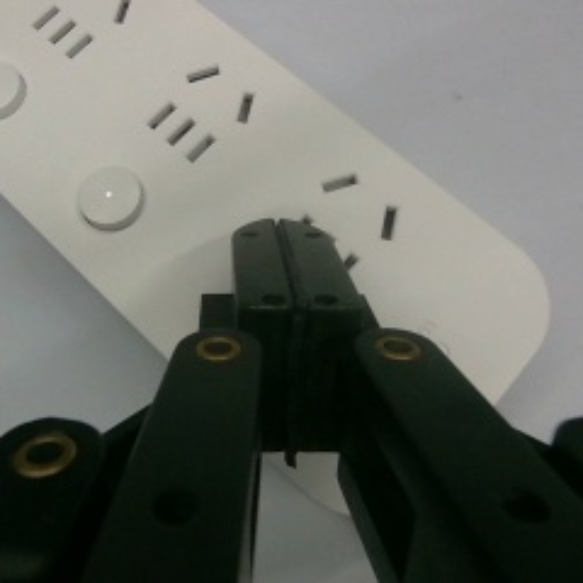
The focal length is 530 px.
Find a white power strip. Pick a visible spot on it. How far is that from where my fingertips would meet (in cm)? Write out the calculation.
Where the fingertips would meet: at (285, 301), depth ≈ 11.2 cm
White power strip: at (88, 134), depth ≈ 12.7 cm
Ahead = object depth - fingertip depth = 12.7 - 11.2 = 1.5 cm
Right of the fingertips ≈ -4.6 cm
Down from the fingertips ≈ -4.0 cm
Total distance = √(ahead² + right² + down²) = √(1.5² + (-4.6)² + (-4.0)²) = 6.3 cm
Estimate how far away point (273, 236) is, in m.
0.100
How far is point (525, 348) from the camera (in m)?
0.106
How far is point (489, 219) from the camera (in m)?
0.144
